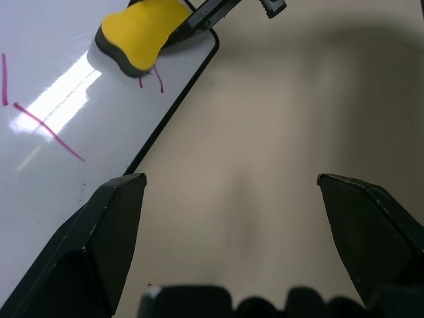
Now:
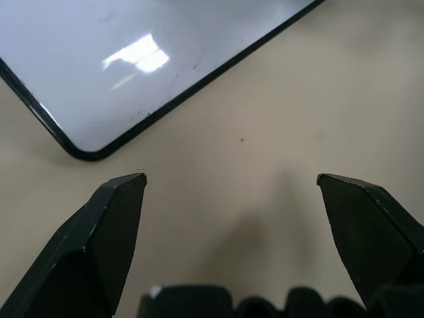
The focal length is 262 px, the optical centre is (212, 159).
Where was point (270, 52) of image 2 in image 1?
[154, 159]
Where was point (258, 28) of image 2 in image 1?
[133, 141]
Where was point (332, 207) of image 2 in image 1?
on the gripper
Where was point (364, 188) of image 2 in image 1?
on the gripper
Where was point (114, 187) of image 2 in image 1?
on the gripper
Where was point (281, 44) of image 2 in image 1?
[164, 144]
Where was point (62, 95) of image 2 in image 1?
out of view
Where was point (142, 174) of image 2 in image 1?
on the gripper
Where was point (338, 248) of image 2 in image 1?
on the gripper
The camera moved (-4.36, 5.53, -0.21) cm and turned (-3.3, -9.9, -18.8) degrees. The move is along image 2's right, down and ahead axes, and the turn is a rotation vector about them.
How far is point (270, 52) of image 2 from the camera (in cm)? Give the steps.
In image 1: (154, 159)
Lens distortion: small
Without the rotation = (154, 159) rotated by (3.3, 9.9, 18.8) degrees = (205, 133)
Shift in y = 133 - 52 = 81 px
Pixels from centre = 133 - 159 = -26 px
Depth = (focal length · move down - pixels from centre · move ahead) / shift = (262 · 5.53 - (-26) · (-0.21)) / 81 = (1448.86 - 5.46) / 81 = 1443.4 / 81 = 17.8 cm
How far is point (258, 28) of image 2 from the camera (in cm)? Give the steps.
In image 1: (133, 141)
Lens distortion: small
Without the rotation = (133, 141) rotated by (3.3, 9.9, 18.8) degrees = (191, 110)
Shift in y = 110 - 28 = 82 px
Pixels from centre = 110 - 159 = -49 px
Depth = (focal length · move down - pixels from centre · move ahead) / shift = (262 · 5.53 - (-49) · (-0.21)) / 82 = (1448.86 - 10.29) / 82 = 1438.57 / 82 = 17.5 cm
